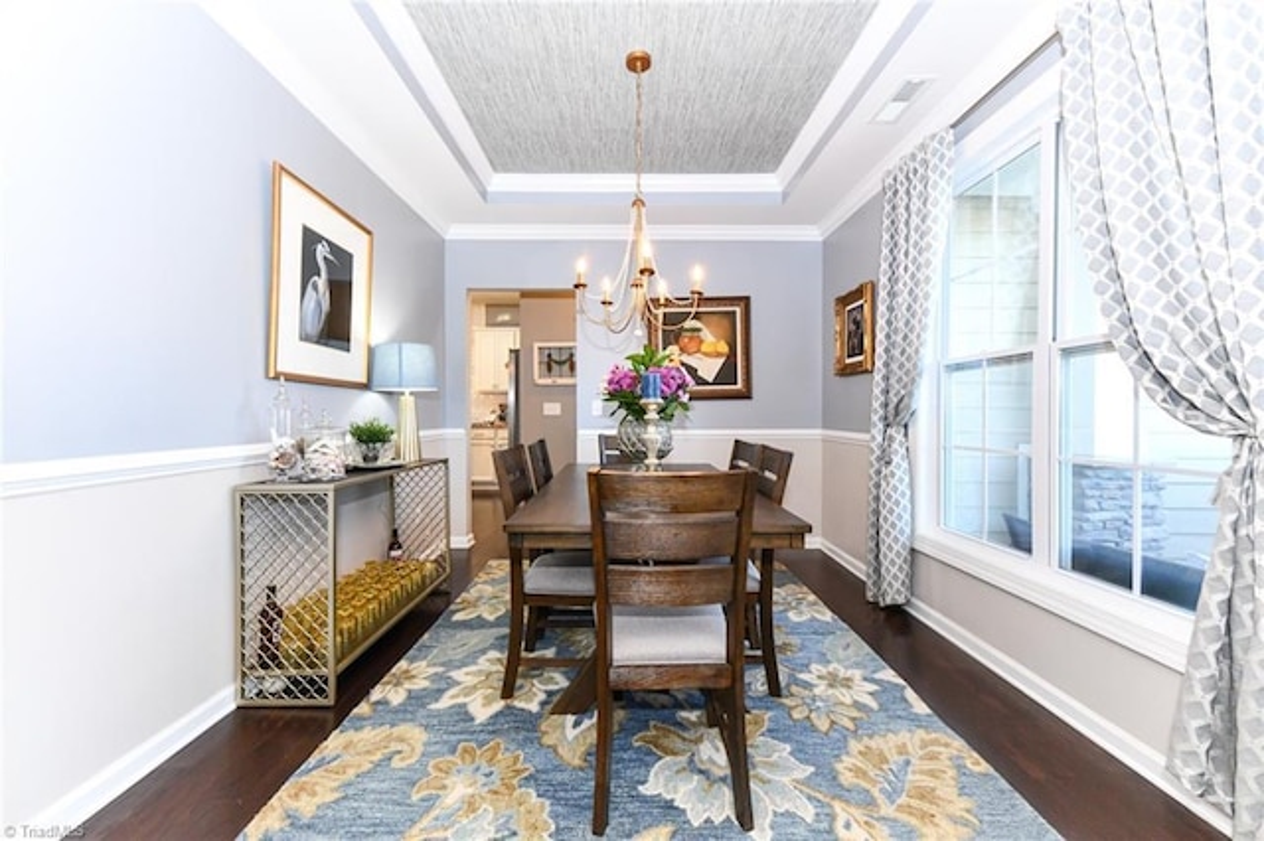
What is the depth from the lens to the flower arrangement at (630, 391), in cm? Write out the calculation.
Edge pixels: (603, 385), (693, 385)
Real size parallel to the image plane: about 35.8 cm
Size in pixels = 693 - 603 = 90 px
Focal length: about 570 px
Distance = focal length * real size / size in pixels = 570 * 35.8 / 90 = 226.7 cm
